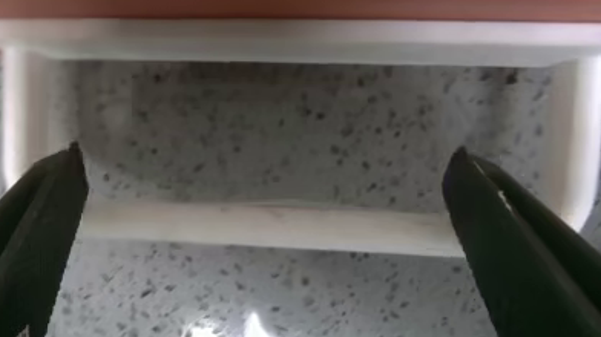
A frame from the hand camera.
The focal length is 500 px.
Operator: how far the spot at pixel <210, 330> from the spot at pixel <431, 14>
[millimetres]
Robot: 122 mm
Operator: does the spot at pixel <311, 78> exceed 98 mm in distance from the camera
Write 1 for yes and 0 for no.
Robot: 1
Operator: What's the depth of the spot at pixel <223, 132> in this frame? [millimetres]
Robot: 166 mm
